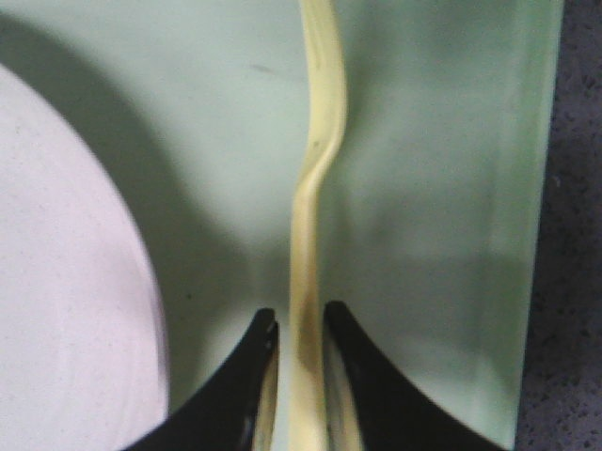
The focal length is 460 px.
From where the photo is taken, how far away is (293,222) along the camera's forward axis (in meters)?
0.140

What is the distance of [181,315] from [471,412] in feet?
0.317

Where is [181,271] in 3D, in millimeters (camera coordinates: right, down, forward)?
(-38, 18, 150)

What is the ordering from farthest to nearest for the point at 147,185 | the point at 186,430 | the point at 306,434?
the point at 147,185 > the point at 306,434 > the point at 186,430

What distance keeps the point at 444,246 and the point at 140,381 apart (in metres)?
0.100

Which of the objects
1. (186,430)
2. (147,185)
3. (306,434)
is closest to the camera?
(186,430)

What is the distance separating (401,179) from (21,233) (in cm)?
12.1

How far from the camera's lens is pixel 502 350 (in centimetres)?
14.0

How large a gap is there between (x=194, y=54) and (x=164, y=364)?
3.69 inches

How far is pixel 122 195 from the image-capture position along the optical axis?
0.493 feet

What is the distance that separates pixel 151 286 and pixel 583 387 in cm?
13.4

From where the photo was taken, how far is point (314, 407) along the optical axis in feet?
0.409

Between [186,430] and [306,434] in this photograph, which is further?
[306,434]

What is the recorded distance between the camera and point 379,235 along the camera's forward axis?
0.476 feet

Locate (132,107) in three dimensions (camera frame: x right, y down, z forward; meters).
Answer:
(-0.053, -0.034, 0.148)

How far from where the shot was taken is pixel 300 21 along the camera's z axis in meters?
0.143

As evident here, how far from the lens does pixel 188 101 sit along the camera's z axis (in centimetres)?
14.7

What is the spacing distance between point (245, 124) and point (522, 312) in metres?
0.101

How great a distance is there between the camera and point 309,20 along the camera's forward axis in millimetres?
140

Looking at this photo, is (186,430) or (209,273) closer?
(186,430)

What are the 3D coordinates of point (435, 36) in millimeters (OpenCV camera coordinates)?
(41, -54, 140)

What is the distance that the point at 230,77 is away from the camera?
14.5 centimetres
